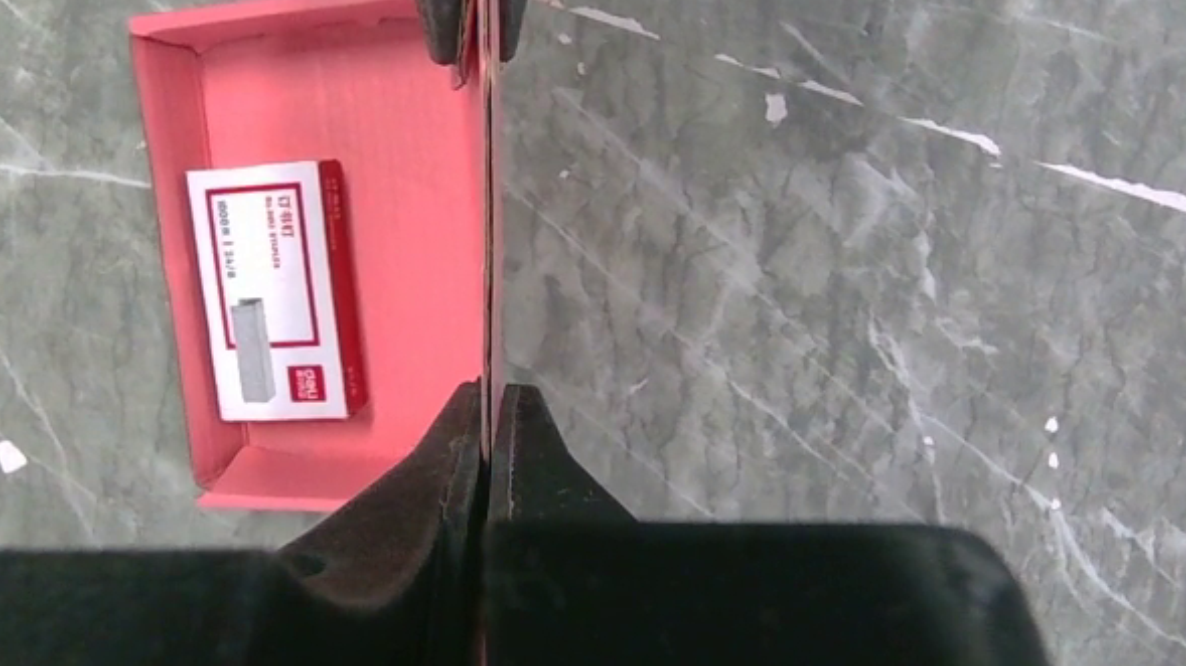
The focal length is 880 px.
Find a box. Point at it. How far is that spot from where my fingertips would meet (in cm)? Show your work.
Where the fingertips would meet: at (501, 407), depth ≈ 14.9 cm
Box: at (272, 260), depth ≈ 22.7 cm
Ahead = object depth - fingertip depth = 22.7 - 14.9 = 7.8 cm
Right of the fingertips ≈ -6.3 cm
Down from the fingertips ≈ -2.8 cm
Total distance = sqrt(ahead^2 + right^2 + down^2) = sqrt(7.8^2 + (-6.3)^2 + (-2.8)^2) = 10.4 cm
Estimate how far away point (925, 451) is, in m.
0.253
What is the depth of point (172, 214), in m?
0.235
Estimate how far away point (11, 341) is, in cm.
25.3
